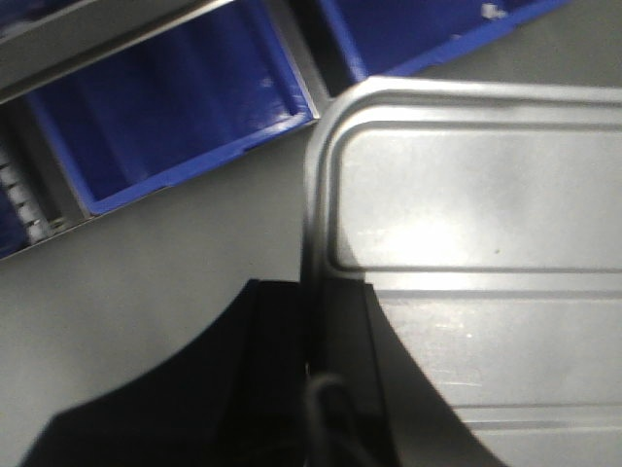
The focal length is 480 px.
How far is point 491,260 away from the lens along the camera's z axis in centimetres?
13.9

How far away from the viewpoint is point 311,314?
0.110 metres

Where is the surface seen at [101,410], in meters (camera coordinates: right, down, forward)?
(-0.025, 0.025, 0.060)

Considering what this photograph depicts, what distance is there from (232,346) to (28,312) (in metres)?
1.030

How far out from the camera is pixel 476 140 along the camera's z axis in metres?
0.132

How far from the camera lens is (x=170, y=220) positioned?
939 millimetres

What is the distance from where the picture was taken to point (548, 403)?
14.9cm

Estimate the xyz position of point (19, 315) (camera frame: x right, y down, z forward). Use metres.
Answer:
(-0.551, 0.204, 0.953)

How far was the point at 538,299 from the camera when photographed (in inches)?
5.62

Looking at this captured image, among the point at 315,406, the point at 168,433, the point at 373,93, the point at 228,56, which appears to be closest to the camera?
the point at 168,433

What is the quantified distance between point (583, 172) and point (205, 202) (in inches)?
33.05

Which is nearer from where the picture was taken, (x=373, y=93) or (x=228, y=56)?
(x=373, y=93)

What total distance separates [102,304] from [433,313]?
0.932 m

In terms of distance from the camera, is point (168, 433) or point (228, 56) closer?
point (168, 433)

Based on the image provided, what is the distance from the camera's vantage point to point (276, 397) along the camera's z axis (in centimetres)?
7.6

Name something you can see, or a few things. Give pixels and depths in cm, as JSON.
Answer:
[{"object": "tray", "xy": [485, 254], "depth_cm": 13.8}]

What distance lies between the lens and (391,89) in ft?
0.388
